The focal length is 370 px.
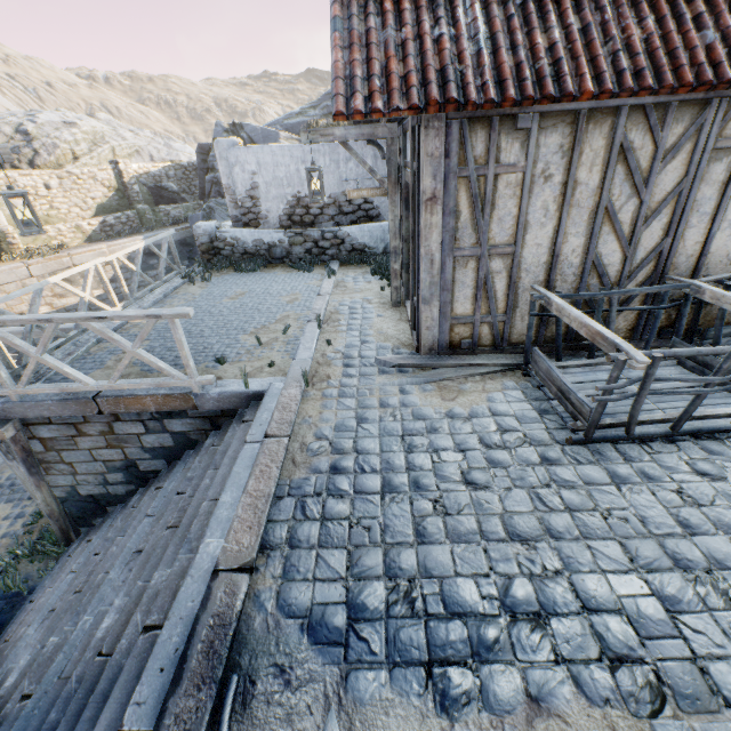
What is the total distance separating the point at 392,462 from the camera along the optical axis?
11.6ft

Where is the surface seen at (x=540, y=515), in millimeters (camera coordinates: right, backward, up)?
(1403, -2926, -1202)

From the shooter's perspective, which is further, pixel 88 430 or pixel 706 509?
pixel 88 430

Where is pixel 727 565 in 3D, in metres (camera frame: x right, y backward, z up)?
(2.47, -2.49, -1.37)

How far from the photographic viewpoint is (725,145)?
153 inches

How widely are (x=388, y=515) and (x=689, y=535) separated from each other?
7.29 feet

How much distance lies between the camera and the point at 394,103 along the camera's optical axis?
3604 mm

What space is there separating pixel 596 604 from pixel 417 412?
2.27 meters

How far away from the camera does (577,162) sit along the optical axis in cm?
399

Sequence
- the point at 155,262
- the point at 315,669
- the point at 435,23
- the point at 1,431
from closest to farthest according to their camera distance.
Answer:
the point at 315,669, the point at 435,23, the point at 1,431, the point at 155,262

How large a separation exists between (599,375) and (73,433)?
720 centimetres

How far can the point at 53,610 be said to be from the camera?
451cm

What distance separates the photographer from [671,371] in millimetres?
4355

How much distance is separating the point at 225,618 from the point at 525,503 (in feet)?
7.84

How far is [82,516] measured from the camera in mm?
6289

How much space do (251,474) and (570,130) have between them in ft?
15.7

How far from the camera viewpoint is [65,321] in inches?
171

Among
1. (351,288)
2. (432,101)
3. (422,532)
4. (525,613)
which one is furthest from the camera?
(351,288)

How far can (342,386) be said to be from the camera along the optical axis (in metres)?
4.77

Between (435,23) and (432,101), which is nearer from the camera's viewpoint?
(432,101)

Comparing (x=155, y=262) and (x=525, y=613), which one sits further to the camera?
(x=155, y=262)

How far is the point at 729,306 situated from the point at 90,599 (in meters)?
7.32

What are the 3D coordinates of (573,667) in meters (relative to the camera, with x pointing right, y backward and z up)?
(1.18, -2.07, -1.71)
